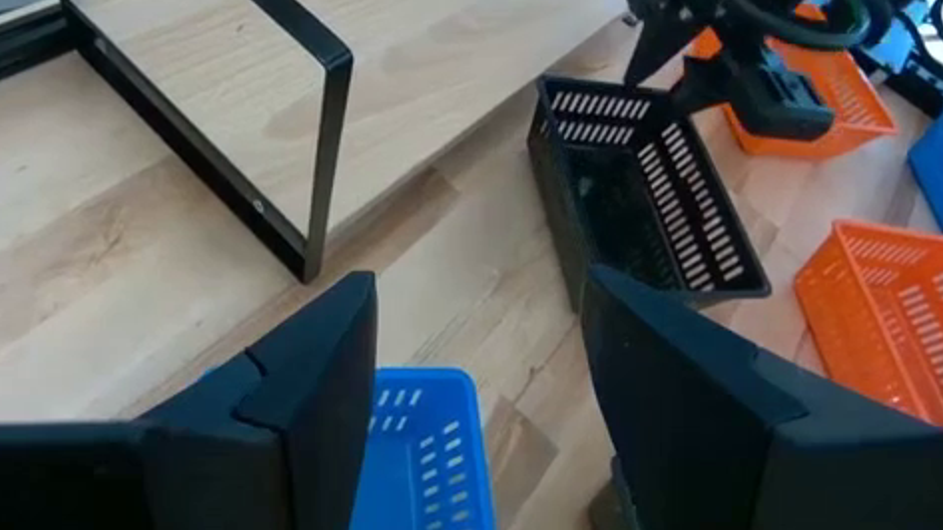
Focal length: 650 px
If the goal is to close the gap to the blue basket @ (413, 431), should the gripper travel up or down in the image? Down
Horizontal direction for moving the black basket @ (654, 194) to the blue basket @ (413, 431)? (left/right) Left
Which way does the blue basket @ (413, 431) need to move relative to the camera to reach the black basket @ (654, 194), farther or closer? Farther
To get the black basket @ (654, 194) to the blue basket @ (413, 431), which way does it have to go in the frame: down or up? Down
